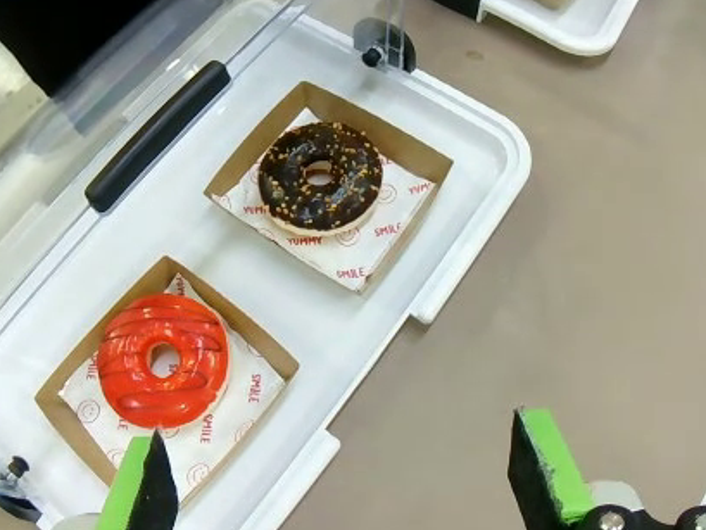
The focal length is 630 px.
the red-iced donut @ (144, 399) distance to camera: 39.3 centimeters.
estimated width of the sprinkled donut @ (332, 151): 9.0 centimeters.
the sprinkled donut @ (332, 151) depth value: 46.7 centimeters.
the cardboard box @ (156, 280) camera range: 43.6 centimeters.
